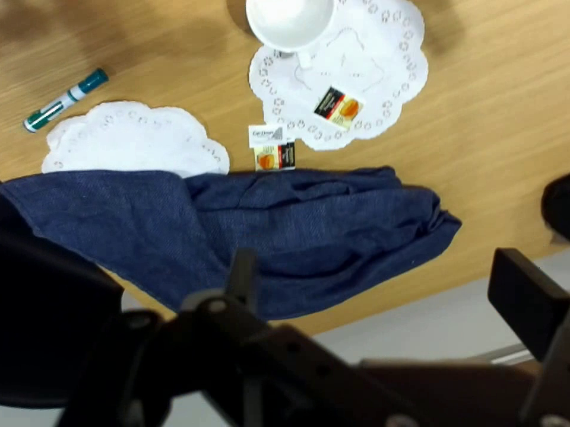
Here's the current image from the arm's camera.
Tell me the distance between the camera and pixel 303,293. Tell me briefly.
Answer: 825 mm or so.
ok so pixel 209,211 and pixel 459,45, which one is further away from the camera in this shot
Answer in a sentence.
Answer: Pixel 209,211 is more distant.
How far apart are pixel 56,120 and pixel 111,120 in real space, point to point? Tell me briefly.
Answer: Around 72 mm, point to point.
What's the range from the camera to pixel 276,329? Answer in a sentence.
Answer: It's 98 mm away.
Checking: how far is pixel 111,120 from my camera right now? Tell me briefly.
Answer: Estimated at 595 mm.
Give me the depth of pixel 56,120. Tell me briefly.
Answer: About 589 mm from the camera.
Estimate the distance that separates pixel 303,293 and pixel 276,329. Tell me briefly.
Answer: About 739 mm, straight-line.
